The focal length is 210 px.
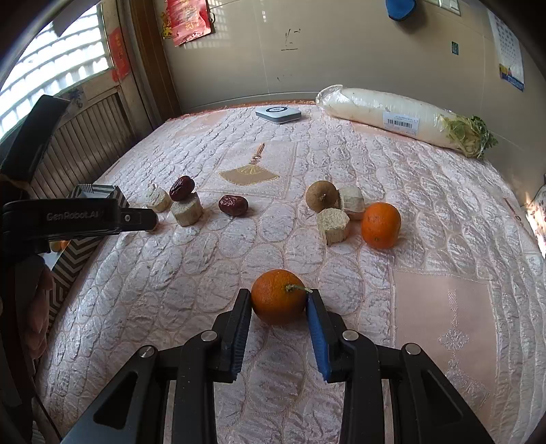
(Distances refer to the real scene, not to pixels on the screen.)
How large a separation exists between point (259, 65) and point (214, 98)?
0.695 feet

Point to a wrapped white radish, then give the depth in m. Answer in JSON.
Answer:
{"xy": [393, 118], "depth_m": 0.249}

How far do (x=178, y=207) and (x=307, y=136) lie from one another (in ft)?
0.707

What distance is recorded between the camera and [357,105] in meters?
0.271

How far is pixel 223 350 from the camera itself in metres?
0.070

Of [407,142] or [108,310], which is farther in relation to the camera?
[407,142]

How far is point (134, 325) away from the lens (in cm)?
13.0

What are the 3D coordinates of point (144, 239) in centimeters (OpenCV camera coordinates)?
(-13.5, -0.3, 19.0)

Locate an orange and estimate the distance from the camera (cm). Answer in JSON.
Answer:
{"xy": [278, 296], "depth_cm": 10.7}

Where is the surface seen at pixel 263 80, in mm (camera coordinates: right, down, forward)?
(-35, -541, 550)

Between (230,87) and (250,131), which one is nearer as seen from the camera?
(250,131)

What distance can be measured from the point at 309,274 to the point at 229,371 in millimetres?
94

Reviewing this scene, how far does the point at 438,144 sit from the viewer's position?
0.237 metres

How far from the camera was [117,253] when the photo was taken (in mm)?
182

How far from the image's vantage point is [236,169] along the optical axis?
247mm

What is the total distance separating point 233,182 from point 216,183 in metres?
0.021

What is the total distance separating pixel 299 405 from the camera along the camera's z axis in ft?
0.293

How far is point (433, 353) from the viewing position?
0.296 feet

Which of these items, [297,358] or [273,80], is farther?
[273,80]
